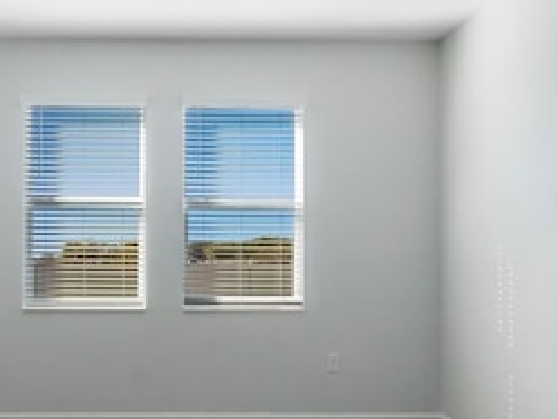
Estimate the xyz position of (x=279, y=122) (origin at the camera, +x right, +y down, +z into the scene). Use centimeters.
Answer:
(-3, -58, 501)

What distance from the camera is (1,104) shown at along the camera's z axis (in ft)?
15.2

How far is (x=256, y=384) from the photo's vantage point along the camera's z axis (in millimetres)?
4767

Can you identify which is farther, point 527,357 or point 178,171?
point 178,171

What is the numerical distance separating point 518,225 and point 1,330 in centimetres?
318

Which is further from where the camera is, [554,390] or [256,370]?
[256,370]

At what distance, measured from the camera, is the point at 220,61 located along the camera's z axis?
16.1 ft

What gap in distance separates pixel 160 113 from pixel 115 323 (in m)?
1.44

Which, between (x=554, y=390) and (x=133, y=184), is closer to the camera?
(x=554, y=390)

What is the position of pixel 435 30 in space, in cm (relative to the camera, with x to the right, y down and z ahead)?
(96, -113, 492)

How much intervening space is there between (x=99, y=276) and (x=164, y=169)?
0.84 meters

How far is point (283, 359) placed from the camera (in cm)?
482

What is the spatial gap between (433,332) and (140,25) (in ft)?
9.13

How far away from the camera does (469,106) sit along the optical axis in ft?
15.5

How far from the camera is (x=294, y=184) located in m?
5.01

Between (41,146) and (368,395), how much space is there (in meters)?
2.76

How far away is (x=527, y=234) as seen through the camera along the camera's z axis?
4.01 m

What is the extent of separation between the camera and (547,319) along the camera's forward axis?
3.79 meters

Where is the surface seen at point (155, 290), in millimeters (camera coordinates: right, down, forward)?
(-834, 542, 4717)

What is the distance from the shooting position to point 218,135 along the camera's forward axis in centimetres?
492

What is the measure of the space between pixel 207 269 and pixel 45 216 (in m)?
1.15
